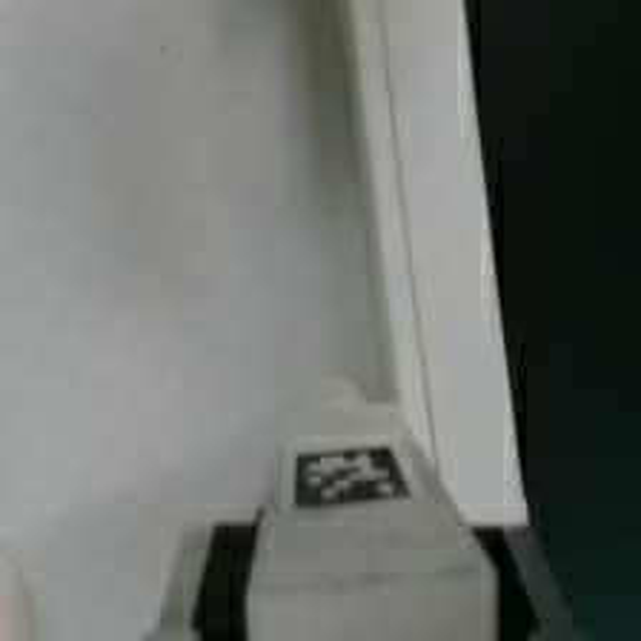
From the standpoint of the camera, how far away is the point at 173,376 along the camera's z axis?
0.469ft

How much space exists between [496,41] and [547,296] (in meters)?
0.048

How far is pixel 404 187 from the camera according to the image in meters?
0.115

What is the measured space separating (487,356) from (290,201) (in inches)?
2.49

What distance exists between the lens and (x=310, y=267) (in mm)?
142

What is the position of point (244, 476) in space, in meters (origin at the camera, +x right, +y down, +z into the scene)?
(-0.026, 0.029, 0.145)

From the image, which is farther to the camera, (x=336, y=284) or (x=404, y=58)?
(x=336, y=284)

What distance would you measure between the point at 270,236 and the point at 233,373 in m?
0.027

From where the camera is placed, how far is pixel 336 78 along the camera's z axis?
13.8cm

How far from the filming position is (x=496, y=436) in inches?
4.68

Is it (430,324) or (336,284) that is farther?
(336,284)

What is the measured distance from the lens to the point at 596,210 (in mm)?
143

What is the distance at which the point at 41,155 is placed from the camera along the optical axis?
0.138m

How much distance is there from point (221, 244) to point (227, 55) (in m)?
0.032

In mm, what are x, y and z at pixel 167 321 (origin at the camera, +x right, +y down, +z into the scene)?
(-50, 1, 142)

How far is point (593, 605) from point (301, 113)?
132 mm

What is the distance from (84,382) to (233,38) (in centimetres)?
7.6

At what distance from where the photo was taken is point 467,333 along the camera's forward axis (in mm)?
117

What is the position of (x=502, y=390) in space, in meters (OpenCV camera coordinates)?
(0.046, 0.011, 0.118)

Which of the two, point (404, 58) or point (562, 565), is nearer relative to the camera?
point (404, 58)

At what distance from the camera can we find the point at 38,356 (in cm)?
14.2
